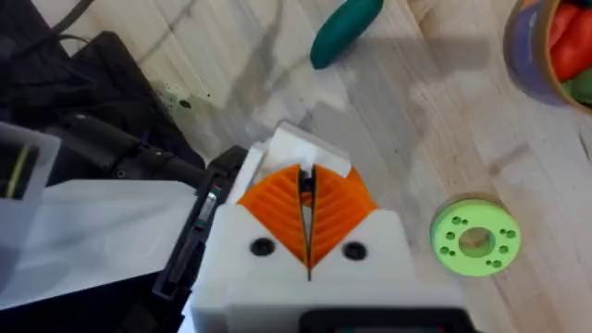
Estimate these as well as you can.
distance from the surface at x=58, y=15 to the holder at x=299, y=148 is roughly 368 millimeters
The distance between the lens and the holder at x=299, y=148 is 216 millimeters.
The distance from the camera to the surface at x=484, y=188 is 371 millimeters.
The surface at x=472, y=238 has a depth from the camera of 386 millimeters.
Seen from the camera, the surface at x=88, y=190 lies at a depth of 160 millimeters.
